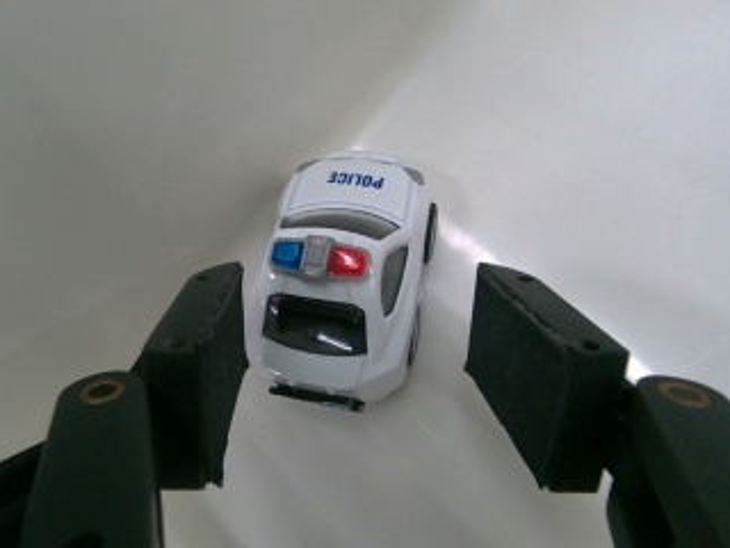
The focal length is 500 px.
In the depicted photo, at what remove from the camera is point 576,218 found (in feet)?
0.447

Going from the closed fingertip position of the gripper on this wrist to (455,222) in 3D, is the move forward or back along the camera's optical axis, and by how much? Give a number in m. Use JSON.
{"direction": "forward", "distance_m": 0.028}

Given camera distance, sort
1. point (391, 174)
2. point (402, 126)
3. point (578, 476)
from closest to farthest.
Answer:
point (578, 476)
point (391, 174)
point (402, 126)

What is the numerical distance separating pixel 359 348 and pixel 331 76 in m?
0.072

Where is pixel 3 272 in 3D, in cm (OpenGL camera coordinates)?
(-7.0, 0.0, -8.9)

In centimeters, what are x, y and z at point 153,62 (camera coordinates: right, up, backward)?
(-4.0, 4.0, -9.0)

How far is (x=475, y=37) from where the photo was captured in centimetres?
15.2

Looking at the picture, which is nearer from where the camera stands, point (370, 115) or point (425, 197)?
point (425, 197)

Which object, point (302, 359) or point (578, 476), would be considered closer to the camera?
point (578, 476)

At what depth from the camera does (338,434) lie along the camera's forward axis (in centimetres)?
13.3

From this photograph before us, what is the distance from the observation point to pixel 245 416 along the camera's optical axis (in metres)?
0.137

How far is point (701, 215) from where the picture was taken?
0.432 ft

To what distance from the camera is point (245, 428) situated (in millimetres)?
136

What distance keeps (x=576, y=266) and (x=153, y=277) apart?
4.29 inches

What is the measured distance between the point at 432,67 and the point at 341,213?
2.42 inches

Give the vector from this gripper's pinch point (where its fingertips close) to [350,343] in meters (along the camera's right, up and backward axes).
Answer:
(-0.001, -0.010, -0.006)

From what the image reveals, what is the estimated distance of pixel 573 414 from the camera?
0.073m

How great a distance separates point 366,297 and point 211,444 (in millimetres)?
52

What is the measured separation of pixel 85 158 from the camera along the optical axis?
9.0 centimetres

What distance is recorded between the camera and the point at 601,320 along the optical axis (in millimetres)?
130

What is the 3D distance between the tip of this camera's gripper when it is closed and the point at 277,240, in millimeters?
24

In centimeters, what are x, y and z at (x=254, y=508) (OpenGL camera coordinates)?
(-3.0, -6.3, -13.1)

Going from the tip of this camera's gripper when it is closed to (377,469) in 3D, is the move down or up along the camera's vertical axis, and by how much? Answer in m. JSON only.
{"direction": "down", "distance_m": 0.044}

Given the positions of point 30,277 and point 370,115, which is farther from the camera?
point 370,115

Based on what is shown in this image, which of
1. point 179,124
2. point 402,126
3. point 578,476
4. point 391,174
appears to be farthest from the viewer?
point 402,126

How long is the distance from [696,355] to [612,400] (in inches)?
2.67
